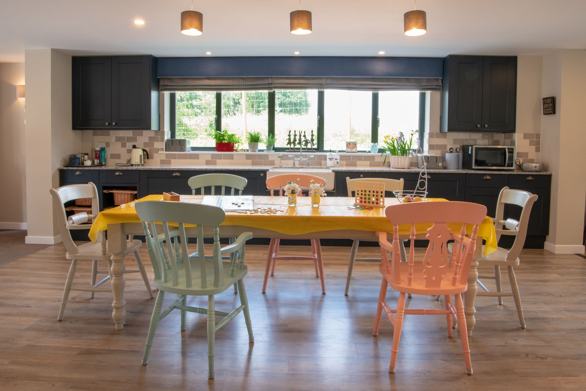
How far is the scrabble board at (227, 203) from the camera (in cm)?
318.8
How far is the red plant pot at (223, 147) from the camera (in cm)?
612.5
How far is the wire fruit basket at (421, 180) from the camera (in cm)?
315.8
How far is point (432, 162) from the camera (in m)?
5.70
